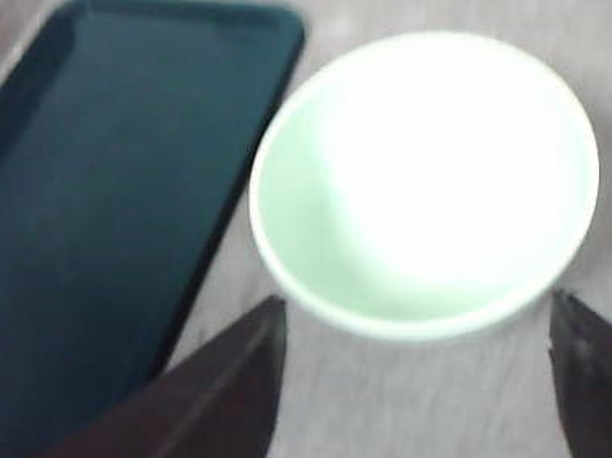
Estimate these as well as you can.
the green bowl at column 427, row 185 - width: 14 cm
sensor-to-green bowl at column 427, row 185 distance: 35 cm
